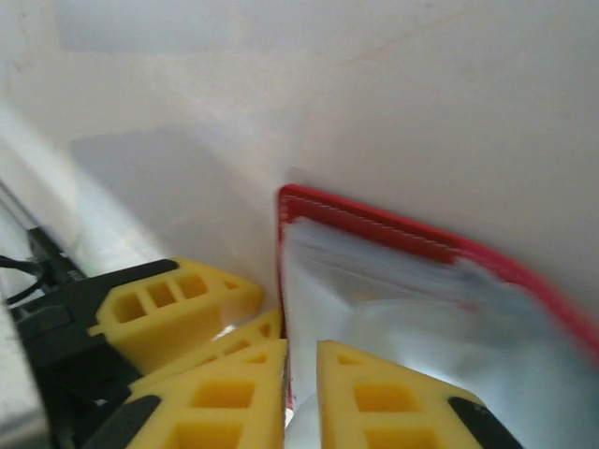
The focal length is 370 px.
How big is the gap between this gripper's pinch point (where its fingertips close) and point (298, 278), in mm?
40

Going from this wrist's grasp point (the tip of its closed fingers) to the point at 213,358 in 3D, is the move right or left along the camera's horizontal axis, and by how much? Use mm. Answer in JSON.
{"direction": "left", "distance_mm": 29}

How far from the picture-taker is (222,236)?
0.521 feet

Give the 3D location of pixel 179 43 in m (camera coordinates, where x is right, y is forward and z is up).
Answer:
(-0.044, 0.135, 0.067)

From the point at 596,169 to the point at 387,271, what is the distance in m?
0.055

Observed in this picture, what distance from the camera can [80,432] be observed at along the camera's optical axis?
10.2 centimetres

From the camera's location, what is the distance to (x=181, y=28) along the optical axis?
0.432ft

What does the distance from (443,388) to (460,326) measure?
0.038m

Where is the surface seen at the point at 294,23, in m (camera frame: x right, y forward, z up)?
(-0.001, 0.103, 0.056)

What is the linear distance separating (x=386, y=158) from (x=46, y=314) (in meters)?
0.112

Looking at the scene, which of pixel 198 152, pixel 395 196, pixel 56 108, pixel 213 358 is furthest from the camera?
pixel 56 108

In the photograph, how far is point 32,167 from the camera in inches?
11.60

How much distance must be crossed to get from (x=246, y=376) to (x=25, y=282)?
1.340ft

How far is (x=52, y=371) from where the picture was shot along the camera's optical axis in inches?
4.17

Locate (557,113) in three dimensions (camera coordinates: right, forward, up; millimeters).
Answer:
(52, 73, 22)

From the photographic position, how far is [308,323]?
0.135m

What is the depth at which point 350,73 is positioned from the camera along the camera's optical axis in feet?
0.319

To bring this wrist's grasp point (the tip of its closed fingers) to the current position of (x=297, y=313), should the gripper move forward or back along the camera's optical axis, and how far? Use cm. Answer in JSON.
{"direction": "forward", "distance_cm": 4.3}

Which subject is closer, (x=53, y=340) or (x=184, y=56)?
(x=53, y=340)

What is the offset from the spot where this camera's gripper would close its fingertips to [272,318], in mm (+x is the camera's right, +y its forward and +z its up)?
(-11, 49, -3)

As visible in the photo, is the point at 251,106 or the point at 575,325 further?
the point at 251,106

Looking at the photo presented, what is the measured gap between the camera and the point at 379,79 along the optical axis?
9.3 centimetres

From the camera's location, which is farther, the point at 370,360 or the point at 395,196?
the point at 395,196

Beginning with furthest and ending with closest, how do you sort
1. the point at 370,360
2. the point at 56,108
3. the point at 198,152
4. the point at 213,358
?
1. the point at 56,108
2. the point at 198,152
3. the point at 213,358
4. the point at 370,360

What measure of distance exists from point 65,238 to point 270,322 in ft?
0.795

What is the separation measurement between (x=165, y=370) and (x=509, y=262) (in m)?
0.103

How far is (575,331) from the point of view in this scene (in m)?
0.082
